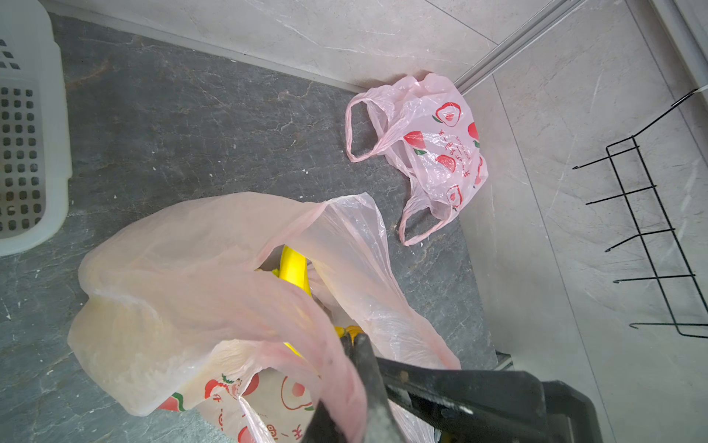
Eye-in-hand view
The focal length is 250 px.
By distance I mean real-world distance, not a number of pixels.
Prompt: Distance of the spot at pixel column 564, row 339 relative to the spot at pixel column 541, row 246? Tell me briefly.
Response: It comes to 20.8 cm.

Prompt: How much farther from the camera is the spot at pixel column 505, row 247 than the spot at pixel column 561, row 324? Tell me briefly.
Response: by 10.1 cm

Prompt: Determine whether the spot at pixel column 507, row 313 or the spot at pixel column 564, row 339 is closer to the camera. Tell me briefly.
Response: Closer: the spot at pixel column 564, row 339

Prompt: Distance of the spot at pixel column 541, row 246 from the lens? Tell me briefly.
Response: I'd estimate 61.8 cm.

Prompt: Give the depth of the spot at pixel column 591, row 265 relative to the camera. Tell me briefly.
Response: It's about 54.0 cm away.

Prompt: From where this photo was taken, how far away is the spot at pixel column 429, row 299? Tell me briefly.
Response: 58.3 cm, roughly.

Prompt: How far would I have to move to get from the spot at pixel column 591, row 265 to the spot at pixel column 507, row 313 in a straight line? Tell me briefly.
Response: roughly 23.4 cm

